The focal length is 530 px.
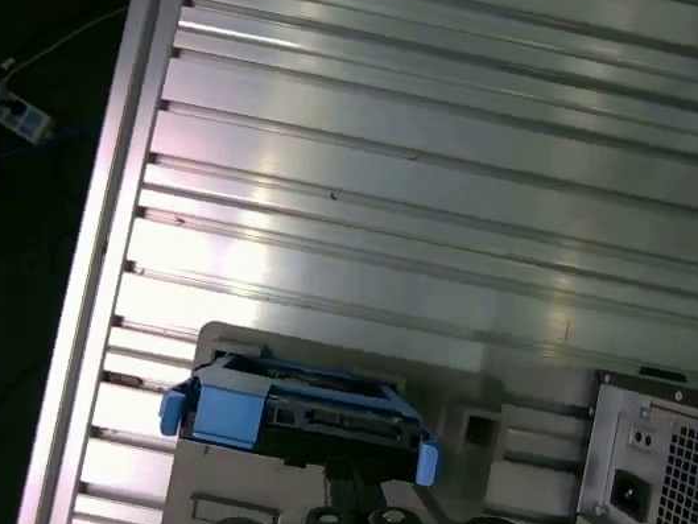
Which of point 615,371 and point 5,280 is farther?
point 5,280

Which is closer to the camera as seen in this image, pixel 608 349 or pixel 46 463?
pixel 46 463

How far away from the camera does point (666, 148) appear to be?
403 mm

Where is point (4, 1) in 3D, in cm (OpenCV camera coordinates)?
(-79.9, -60.4, 117.9)

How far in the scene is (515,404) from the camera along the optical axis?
38.0 cm

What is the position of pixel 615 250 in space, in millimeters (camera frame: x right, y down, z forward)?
(196, -8, 396)

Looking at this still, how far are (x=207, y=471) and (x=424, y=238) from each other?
223mm

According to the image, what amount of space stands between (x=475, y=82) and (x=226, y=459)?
324 millimetres

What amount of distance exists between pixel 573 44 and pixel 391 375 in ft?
0.92

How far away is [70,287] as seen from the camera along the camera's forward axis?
1.179 feet

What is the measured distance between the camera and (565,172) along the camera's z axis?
39.5 cm

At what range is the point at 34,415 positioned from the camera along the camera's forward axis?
1.12m

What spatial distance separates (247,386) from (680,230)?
34.6 cm

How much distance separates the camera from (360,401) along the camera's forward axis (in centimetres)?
24.5

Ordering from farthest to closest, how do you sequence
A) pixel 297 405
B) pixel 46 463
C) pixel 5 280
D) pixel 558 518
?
pixel 5 280 > pixel 558 518 > pixel 46 463 > pixel 297 405

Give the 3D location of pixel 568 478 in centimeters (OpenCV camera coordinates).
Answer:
(15.7, 15.5, 37.7)

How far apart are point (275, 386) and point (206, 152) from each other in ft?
0.68

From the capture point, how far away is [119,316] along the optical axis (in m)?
0.36

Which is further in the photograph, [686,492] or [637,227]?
[637,227]

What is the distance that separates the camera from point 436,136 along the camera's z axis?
0.39m

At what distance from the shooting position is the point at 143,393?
35.9 centimetres

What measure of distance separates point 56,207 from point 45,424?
94.8 cm

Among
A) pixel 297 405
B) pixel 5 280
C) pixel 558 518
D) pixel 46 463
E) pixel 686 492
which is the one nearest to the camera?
pixel 297 405
